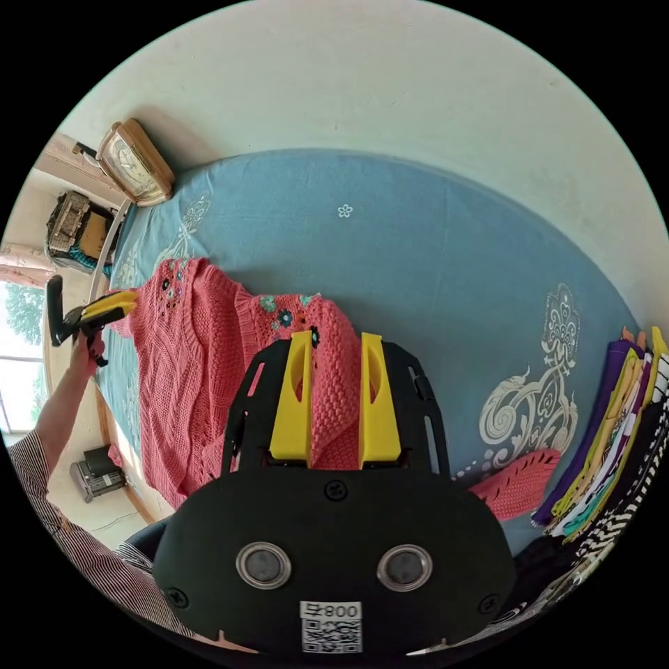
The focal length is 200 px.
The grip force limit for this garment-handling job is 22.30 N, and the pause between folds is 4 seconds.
Distance of the spot near <433, 251> from camera < 40 cm?
Yes
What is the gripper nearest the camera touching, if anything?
The gripper's yellow jaws appear to be at the pink knitted garment.
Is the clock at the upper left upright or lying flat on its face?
Upright
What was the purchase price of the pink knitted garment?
The photo cannot show this.
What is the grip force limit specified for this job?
The specified grip force limit is 22.30 N.
